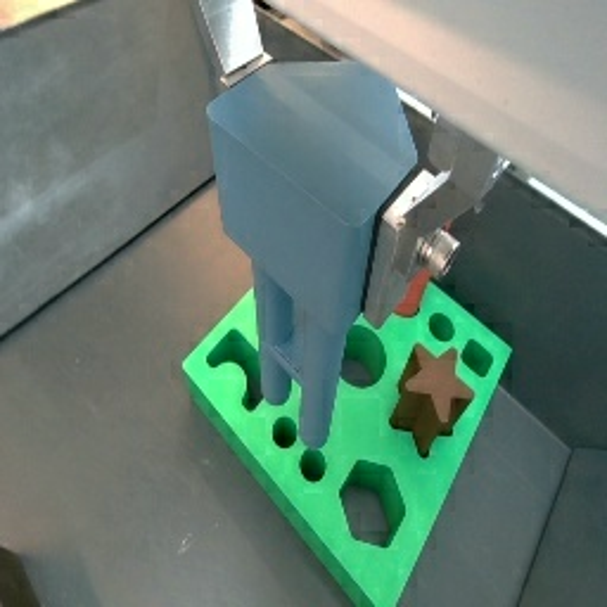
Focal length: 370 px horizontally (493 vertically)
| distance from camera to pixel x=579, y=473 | 0.351 m |
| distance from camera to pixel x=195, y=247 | 0.472 m |
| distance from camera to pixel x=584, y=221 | 0.313 m |
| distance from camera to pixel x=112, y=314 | 0.421 m |
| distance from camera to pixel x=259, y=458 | 0.307 m |
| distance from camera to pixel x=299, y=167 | 0.118 m |
